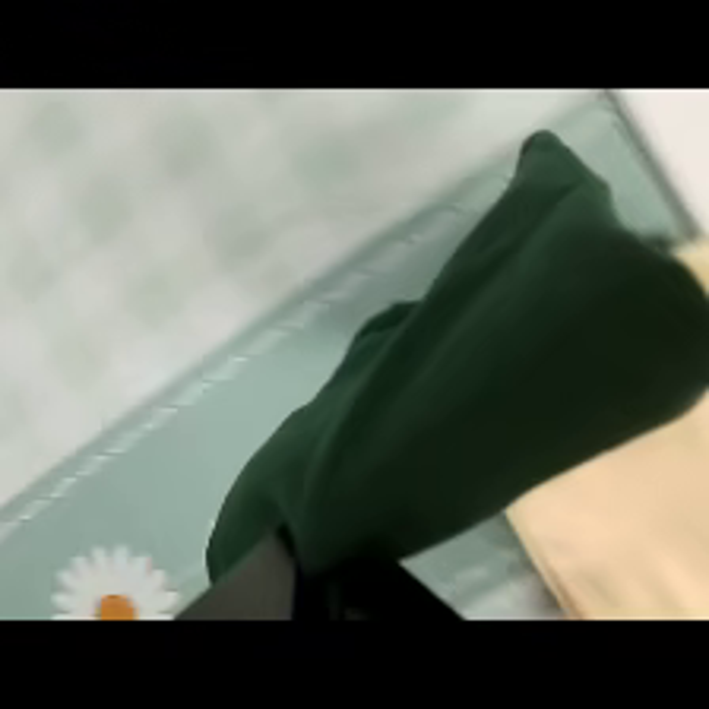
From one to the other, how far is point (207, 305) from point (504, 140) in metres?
0.25

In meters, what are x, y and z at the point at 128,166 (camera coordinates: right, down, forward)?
(-0.142, -0.180, 0.574)

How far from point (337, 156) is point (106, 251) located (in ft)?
0.66

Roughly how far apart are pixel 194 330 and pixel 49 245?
0.14 metres

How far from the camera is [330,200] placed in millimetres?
535

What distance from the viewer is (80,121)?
58.0cm

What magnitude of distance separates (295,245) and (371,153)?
0.09 metres

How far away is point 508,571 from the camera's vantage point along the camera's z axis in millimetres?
516

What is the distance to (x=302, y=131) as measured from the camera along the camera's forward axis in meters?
0.53

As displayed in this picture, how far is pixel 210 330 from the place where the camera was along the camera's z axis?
22.48 inches

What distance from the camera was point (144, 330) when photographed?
58.6cm

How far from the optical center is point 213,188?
0.56 metres

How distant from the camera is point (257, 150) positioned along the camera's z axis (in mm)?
545

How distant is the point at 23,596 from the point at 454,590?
14.61 inches

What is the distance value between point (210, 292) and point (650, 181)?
0.32 m

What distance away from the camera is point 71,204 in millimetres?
590

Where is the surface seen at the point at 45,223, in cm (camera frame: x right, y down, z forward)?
(-21.5, -14.1, 59.7)

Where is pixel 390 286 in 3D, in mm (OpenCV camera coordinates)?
(60, -78, 526)
